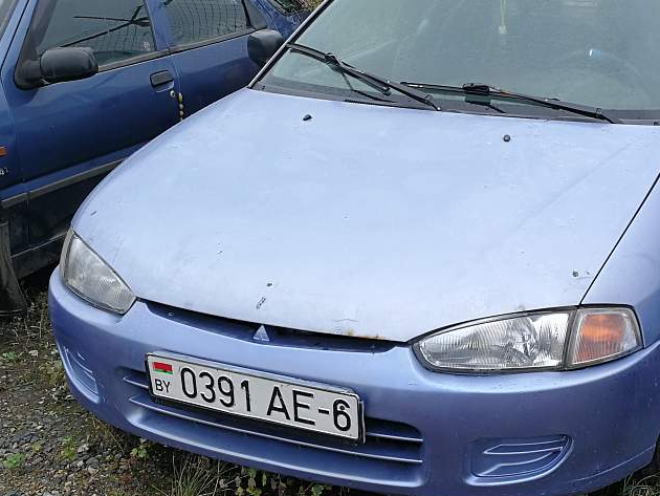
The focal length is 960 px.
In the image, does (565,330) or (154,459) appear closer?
(565,330)

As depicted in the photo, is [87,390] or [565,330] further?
[87,390]

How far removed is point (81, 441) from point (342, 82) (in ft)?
5.12

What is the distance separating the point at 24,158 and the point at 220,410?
6.29 ft

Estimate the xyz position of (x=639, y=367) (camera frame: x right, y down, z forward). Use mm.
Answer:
(782, 303, 2362)

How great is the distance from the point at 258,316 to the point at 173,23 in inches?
113

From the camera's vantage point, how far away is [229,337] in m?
2.50

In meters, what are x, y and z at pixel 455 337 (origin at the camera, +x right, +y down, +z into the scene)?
(0.30, 0.22, 2.31)

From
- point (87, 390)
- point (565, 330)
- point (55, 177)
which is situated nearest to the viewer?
point (565, 330)

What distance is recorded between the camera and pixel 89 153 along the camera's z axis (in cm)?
436

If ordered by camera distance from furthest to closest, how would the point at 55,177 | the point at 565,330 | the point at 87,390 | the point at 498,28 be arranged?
the point at 55,177
the point at 498,28
the point at 87,390
the point at 565,330

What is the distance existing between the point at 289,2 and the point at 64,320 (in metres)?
3.68

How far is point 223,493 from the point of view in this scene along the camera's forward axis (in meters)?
2.94

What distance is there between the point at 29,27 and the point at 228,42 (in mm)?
1326

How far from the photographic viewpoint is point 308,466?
98.9 inches

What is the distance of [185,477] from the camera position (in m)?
3.00

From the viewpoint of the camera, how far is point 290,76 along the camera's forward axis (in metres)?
3.79

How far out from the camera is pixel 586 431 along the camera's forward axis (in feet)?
7.66

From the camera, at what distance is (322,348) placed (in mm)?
2386

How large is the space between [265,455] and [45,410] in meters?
1.25

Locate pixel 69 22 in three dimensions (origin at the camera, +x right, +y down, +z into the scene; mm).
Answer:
(-1128, -986, 4379)

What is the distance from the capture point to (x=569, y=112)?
3211 millimetres

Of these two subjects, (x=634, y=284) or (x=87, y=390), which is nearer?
(x=634, y=284)
